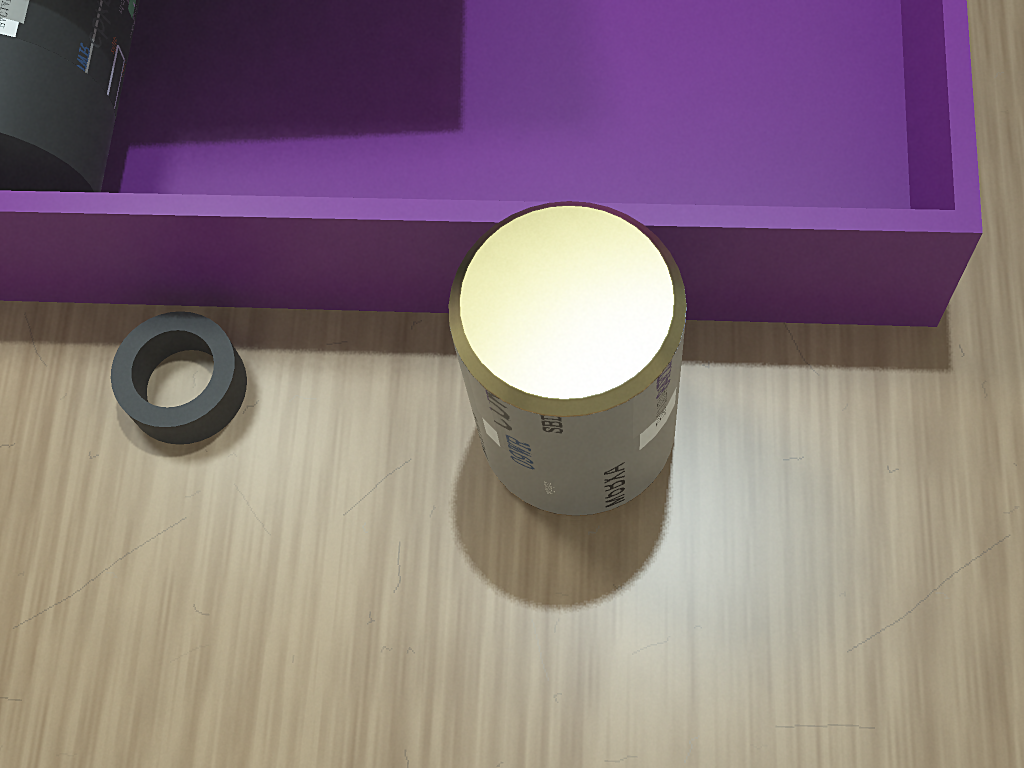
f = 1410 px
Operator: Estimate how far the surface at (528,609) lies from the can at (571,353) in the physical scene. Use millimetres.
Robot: ~124 millimeters
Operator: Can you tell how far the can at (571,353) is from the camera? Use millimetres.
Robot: 427 millimeters, roughly.
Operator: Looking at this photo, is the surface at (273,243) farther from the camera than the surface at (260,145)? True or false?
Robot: False.
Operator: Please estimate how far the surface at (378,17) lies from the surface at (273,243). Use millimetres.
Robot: roughly 150 millimeters
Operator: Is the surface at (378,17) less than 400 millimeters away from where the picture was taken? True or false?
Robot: False.
